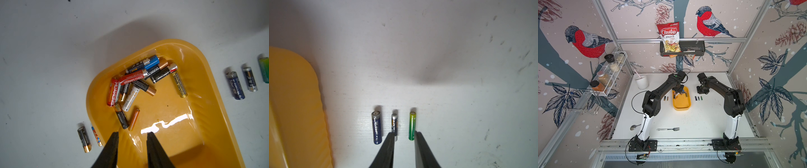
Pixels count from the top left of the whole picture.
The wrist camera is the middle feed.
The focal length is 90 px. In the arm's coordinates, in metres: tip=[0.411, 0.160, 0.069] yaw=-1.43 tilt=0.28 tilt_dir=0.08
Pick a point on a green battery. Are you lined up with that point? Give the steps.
Green battery: pixel (412, 124)
Going straight down, the gripper lands at: (403, 111)
Offset right in the picture ~ 0.015 m
Offset up in the picture ~ -0.018 m
Picture right, in the arm's axes = (cos(yaw), sin(yaw)) = (cos(-1.43), sin(-1.43)) = (0.140, -0.990)
Picture up, in the arm's axes = (-sin(yaw), cos(yaw)) = (0.990, 0.140)
Move = offset right * picture right + offset up * picture up = 0.015 * (0.140, -0.990) + (-0.018) * (0.990, 0.140) = (-0.016, -0.017) m
Target = tip + move = (0.411, 0.160) + (-0.016, -0.017) = (0.395, 0.143) m
Distance to move = sqrt((-0.016)**2 + (-0.017)**2) = 0.023 m
Lined up (within 0.02 m)? 0.023 >= 0.02, so no
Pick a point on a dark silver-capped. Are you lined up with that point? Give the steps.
Dark silver-capped: pixel (395, 123)
Going straight down, the gripper lands at: (403, 111)
Offset right in the picture ~ -0.012 m
Offset up in the picture ~ -0.015 m
Picture right, in the arm's axes = (cos(yaw), sin(yaw)) = (cos(-1.43), sin(-1.43)) = (0.140, -0.990)
Picture up, in the arm's axes = (-sin(yaw), cos(yaw)) = (0.990, 0.140)
Move = offset right * picture right + offset up * picture up = -0.012 * (0.140, -0.990) + (-0.015) * (0.990, 0.140) = (-0.017, 0.010) m
Target = tip + move = (0.411, 0.160) + (-0.017, 0.010) = (0.394, 0.170) m
Distance to move = sqrt((-0.017)**2 + 0.010**2) = 0.01972 m
Lined up (within 0.02 m)? 0.01972 < 0.02, so yes
